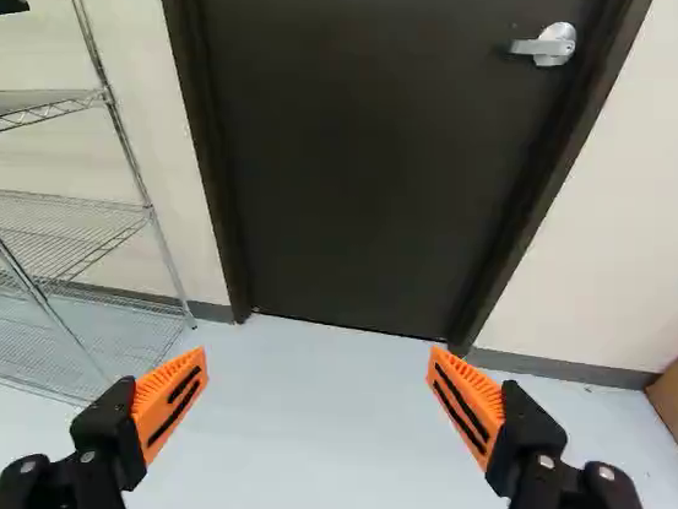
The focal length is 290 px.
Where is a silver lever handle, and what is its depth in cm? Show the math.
Location: (552, 48)
Opposite edges: (539, 34), (552, 65)
Apparent size = √((552 − 539)² + (65 − 34)²) = 34 px
True size ≈ 7.2 cm
Distance from the camera = focal length × true size / apparent size = 290 × 7.2 / 34 = 61.4 cm
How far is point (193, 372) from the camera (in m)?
0.17
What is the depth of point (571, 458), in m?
0.95
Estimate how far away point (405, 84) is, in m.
0.73
